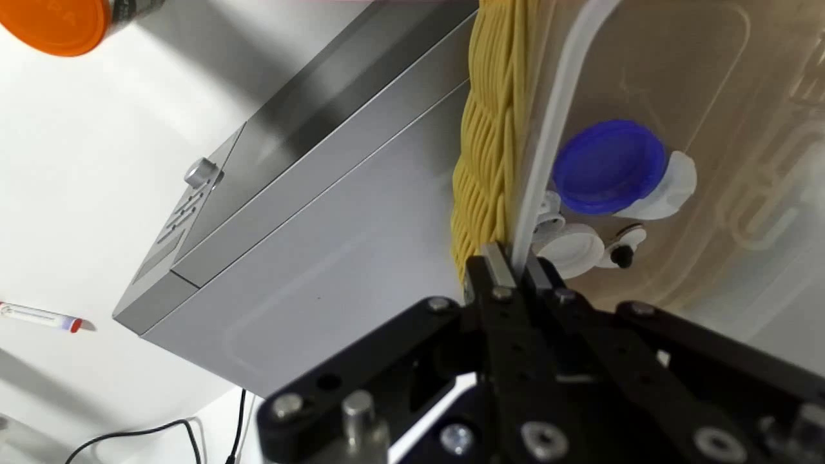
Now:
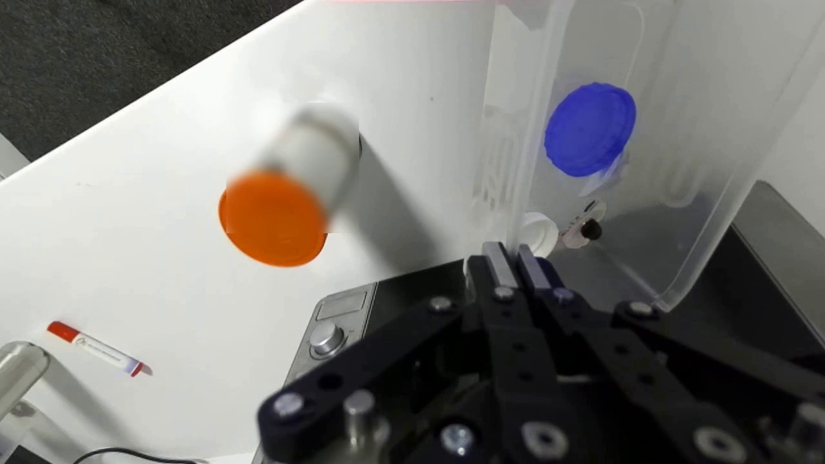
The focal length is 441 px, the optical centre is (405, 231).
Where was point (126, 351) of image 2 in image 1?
[58, 311]
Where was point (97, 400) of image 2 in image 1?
[57, 382]
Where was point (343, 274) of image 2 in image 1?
[216, 130]
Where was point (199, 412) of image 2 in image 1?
[159, 358]
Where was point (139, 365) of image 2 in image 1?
[76, 320]
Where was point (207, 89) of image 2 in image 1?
out of view
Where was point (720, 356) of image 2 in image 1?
on the gripper
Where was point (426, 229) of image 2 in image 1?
[267, 43]
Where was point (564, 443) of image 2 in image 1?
on the gripper
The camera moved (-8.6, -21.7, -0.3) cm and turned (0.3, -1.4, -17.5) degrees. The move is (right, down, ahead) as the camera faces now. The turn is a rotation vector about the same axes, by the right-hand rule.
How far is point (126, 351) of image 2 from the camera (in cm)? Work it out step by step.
Match in image 1: (58, 311)
Lens distortion: small
With the camera's turn undone = (58, 311) rotated by (-0.3, 1.4, 17.5) degrees = (67, 207)
Shift in y = 207 − 351 = -144 px
Pixels from centre = 207 − 231 = -24 px
Depth = (focal length × move down − pixels from centre × move ahead) ÷ shift = (441 × (-21.7) − (-24) × (-0.3)) ÷ (-144) = (-9569.7 − 7.2) ÷ (-144) = -9576.9 ÷ (-144) = 66.5 cm
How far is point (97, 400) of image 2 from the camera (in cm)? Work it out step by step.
Match in image 1: (57, 382)
Lens distortion: small
With the camera's turn undone = (57, 382) rotated by (-0.3, 1.4, 17.5) degrees = (45, 274)
Shift in y = 274 − 400 = -126 px
Pixels from centre = 274 − 231 = 43 px
Depth = (focal length × move down − pixels from centre × move ahead) ÷ shift = (441 × (-21.7) − 43 × (-0.3)) ÷ (-126) = (-9569.7 − (-12.9)) ÷ (-126) = -9556.8 ÷ (-126) = 75.8 cm
